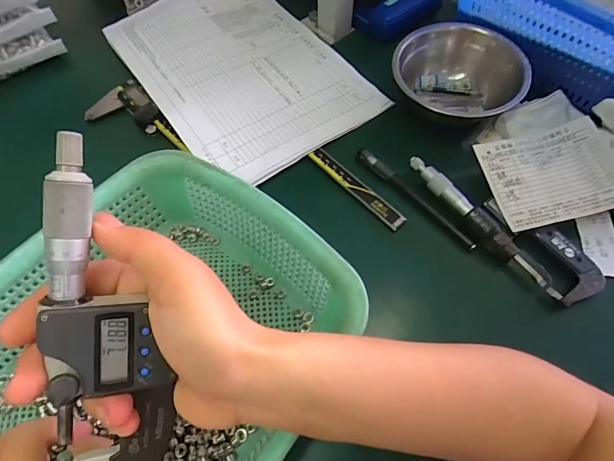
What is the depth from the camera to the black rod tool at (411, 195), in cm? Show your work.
Edges: (359, 151), (476, 247)
Real size across the view ≈ 14.1 cm
Size in pixels = sqrt((476 - 359)^2 + (247 - 151)^2) = 151 px
Focal length ≈ 380 px
Depth = focal length * real size / size in pixels = 380 * 14.1 / 151 = 35.5 cm
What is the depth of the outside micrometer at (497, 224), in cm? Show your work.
Edges: (413, 156), (595, 294)
Real size across the view ≈ 20.0 cm
Size in pixels = sqrt((595 - 413)^2 + (294 - 156)^2) = 228 px
Depth = focal length * real size / size in pixels = 380 * 20.0 / 228 = 33.3 cm
